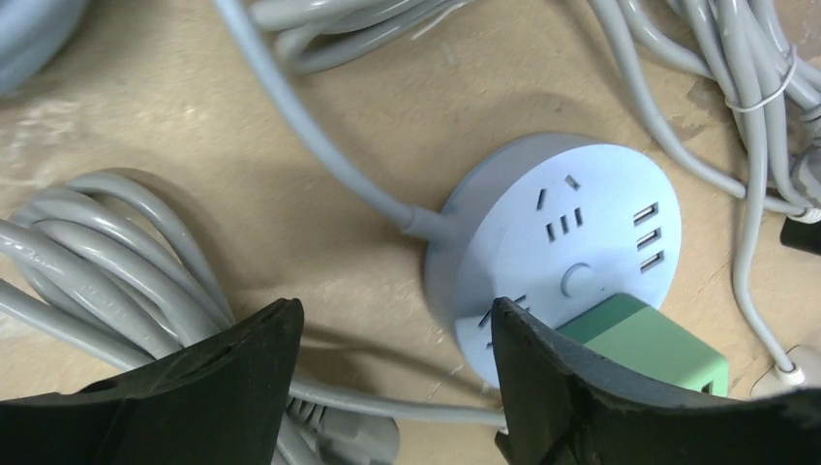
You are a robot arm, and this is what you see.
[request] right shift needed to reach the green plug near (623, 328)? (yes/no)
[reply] Yes.
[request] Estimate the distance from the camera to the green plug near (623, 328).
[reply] The green plug near (623, 328) sits about 6.2 in away.
